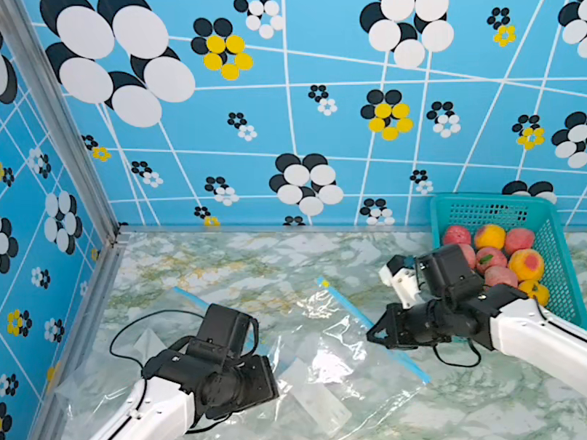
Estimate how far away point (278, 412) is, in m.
0.90
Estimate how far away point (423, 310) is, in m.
0.79
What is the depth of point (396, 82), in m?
1.00
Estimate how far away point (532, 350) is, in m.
0.61
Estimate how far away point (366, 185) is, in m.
1.19
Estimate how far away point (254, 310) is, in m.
1.09
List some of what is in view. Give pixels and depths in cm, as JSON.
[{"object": "yellow peach in basket", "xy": [492, 236], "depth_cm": 114.3}]
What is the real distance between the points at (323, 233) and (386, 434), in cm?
48.9
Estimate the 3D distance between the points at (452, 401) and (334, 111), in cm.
59.3
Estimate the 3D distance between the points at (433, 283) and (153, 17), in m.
0.65
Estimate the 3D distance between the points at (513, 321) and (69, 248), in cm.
90.5
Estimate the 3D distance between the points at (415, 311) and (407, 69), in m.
0.47
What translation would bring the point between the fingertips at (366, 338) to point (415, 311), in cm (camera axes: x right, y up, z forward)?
6.6, 5.1, -9.6
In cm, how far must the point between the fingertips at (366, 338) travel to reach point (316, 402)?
13.8
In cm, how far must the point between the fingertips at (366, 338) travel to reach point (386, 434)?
17.6
